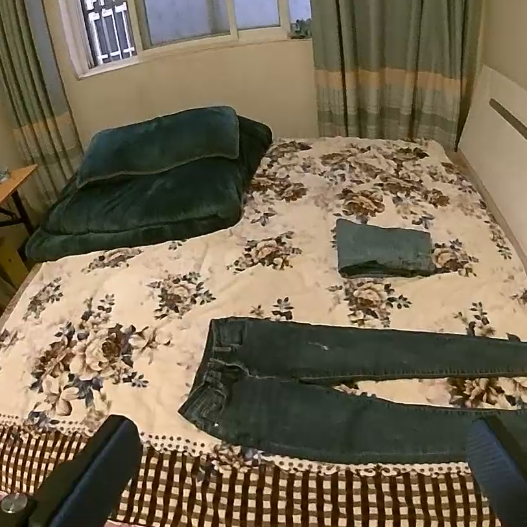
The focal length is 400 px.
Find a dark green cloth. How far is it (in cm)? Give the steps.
Location: (369, 250)
Edges: (337, 247), (432, 245)
Apparent size = sqrt((432 - 337)**2 + (247 - 245)**2) = 95 px
Actual size ~ 28.3 cm
Depth = focal length * actual size / apparent size = 400 * 28.3 / 95 = 119.2 cm
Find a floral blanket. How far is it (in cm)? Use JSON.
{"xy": [105, 332], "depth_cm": 99.6}
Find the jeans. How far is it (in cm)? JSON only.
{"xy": [264, 379], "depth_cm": 87.7}
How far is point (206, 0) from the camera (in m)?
1.56
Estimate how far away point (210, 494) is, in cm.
68.3
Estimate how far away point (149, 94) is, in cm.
178.9
